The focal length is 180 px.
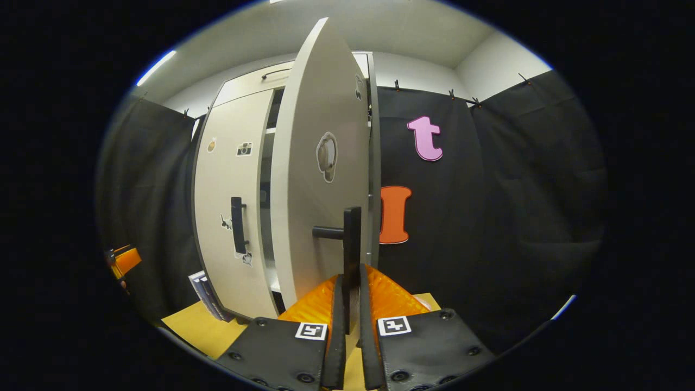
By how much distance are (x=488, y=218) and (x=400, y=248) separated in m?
0.495

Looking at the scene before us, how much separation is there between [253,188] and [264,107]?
9.50 inches

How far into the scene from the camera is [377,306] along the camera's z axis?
8.1 centimetres

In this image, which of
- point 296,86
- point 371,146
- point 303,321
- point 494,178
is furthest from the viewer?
point 494,178

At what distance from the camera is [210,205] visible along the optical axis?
1.168ft

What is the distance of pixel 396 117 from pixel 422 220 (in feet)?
1.979

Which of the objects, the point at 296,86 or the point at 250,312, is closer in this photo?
the point at 296,86

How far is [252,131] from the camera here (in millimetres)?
350

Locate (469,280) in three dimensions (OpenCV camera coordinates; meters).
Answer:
(0.659, 0.497, 0.677)

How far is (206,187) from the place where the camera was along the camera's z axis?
14.02 inches

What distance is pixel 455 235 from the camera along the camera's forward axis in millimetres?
722

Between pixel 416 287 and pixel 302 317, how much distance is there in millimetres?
889

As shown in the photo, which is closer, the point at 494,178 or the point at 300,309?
the point at 300,309

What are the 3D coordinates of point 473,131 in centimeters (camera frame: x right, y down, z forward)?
(70.0, -43.2, 71.6)

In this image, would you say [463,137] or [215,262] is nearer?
[215,262]

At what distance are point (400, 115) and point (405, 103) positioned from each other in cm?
11.7

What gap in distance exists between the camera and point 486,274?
1.952 feet

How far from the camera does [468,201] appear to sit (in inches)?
28.10

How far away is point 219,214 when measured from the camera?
355 mm

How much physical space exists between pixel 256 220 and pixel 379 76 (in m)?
1.430

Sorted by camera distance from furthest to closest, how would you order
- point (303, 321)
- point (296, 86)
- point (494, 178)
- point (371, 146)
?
1. point (494, 178)
2. point (371, 146)
3. point (296, 86)
4. point (303, 321)

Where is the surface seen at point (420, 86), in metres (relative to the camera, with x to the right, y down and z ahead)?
(0.588, -1.048, 1.045)

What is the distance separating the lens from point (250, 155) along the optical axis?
349 mm
